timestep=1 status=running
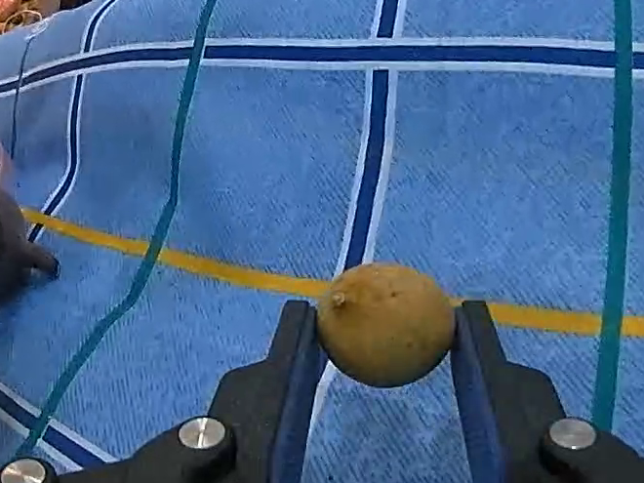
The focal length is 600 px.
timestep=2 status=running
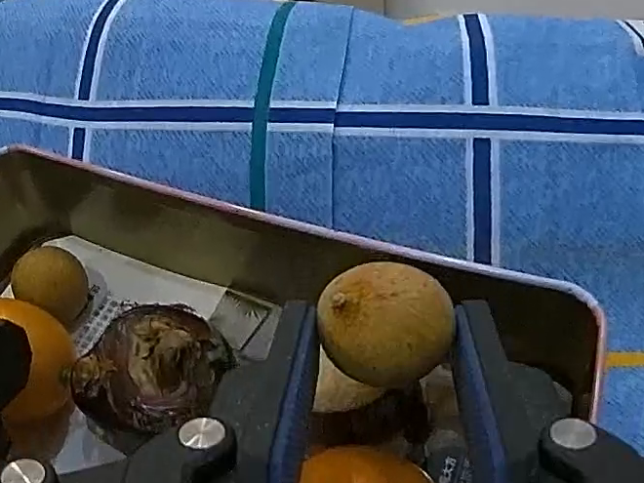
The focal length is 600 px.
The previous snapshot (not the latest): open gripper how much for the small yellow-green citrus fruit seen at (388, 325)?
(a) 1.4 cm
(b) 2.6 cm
(b)
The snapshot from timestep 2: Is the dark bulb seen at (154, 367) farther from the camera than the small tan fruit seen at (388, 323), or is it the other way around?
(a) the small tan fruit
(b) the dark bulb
(b)
